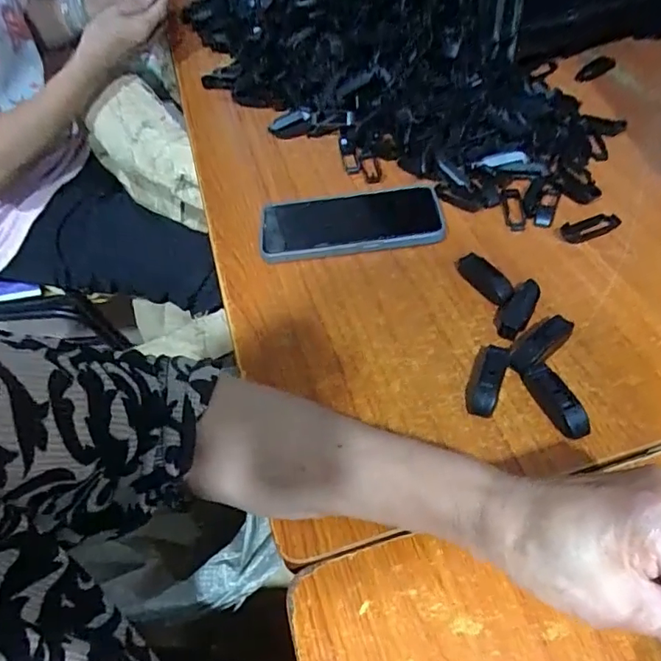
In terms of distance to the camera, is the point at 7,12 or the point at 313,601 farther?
the point at 7,12

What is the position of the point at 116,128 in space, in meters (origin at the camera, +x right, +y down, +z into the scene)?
(-0.278, -0.262, 0.734)

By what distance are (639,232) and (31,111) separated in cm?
76.7

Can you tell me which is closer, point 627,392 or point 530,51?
point 627,392

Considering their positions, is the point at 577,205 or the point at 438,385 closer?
the point at 438,385

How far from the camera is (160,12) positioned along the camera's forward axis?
28.76 inches

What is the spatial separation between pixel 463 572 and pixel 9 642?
210 mm

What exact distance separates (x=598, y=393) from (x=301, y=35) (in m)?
0.55

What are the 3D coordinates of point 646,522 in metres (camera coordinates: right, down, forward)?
(0.128, 0.078, 0.204)

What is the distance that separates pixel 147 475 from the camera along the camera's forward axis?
0.30 metres

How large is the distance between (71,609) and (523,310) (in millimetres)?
346

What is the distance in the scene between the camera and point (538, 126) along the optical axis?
1.782 feet

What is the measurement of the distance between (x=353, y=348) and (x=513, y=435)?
13.0 centimetres

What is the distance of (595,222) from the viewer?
1.527 ft

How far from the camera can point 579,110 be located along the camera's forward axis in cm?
59.5

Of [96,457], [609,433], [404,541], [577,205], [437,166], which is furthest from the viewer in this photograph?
[437,166]

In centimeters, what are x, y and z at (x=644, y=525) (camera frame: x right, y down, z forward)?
(12.7, 7.9, 20.4)

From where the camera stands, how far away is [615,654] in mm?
248

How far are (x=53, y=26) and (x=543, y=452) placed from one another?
943mm

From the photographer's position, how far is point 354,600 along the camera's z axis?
280mm

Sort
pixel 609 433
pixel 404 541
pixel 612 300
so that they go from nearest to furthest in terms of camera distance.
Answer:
pixel 404 541 → pixel 609 433 → pixel 612 300

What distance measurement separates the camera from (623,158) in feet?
1.80

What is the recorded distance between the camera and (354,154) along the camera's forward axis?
590 millimetres
